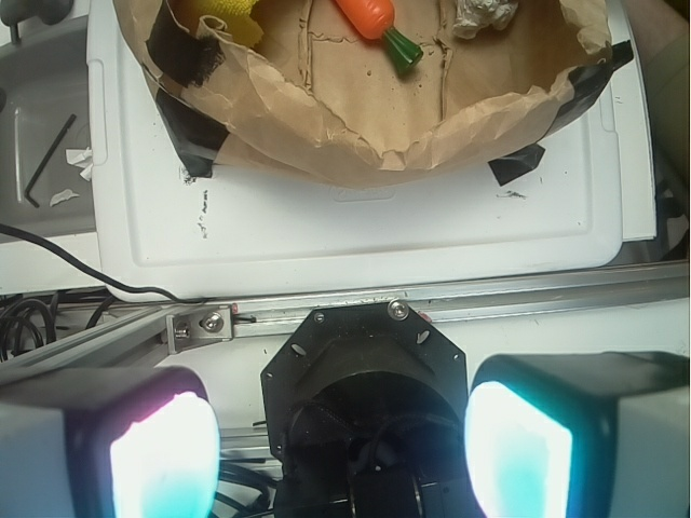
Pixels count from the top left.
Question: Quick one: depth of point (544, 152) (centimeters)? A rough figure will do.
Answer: 29 centimeters.

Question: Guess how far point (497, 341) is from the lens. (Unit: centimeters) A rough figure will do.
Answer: 28 centimeters.

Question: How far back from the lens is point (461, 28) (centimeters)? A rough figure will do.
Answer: 27 centimeters.

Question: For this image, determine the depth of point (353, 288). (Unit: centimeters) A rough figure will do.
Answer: 28 centimeters.

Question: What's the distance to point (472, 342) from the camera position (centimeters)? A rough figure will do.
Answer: 28 centimeters.

